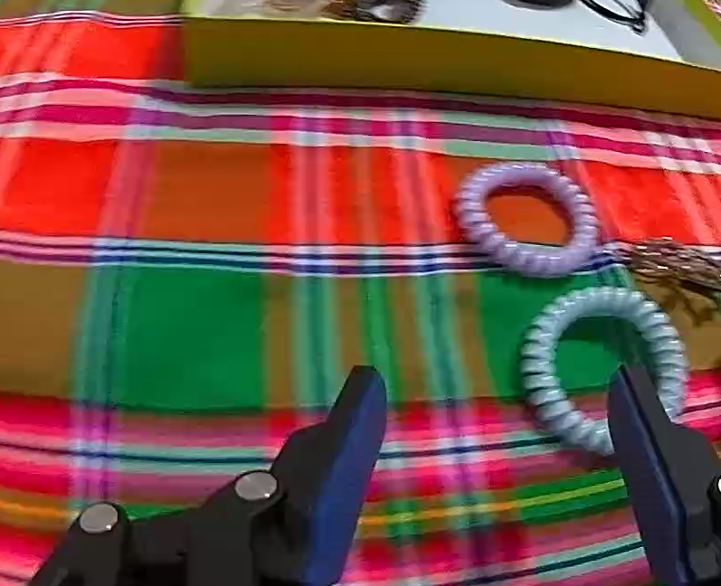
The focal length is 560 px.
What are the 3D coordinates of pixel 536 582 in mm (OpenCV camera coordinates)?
(42, 78, 128)

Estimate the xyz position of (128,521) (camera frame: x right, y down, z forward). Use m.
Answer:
(-0.040, 0.037, 0.081)

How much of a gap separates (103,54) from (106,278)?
0.382 feet

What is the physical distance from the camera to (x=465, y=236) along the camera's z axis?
7.21 inches

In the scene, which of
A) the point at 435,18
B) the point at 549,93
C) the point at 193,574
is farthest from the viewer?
the point at 435,18

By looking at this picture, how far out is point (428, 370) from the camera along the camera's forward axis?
159 mm

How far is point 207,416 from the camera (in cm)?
14.6

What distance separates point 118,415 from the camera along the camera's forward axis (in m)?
0.142

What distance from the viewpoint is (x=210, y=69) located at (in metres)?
0.202

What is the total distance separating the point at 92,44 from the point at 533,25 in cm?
22.1

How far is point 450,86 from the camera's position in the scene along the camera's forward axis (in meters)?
0.217

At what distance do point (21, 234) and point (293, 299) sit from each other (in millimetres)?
98

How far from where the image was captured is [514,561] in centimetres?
13.1

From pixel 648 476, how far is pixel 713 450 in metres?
0.012

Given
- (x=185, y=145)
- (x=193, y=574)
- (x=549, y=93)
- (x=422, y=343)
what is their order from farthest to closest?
(x=549, y=93) → (x=185, y=145) → (x=422, y=343) → (x=193, y=574)

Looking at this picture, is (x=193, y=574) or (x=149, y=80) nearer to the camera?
(x=193, y=574)

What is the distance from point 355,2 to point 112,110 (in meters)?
0.124

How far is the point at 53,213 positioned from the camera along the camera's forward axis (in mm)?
169

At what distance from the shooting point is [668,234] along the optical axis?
193mm

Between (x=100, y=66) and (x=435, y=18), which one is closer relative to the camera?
(x=100, y=66)

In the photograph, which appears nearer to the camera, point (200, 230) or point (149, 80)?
point (200, 230)

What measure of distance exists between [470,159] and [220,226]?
95 mm

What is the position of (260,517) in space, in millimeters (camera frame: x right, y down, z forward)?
(-16, 34, 80)
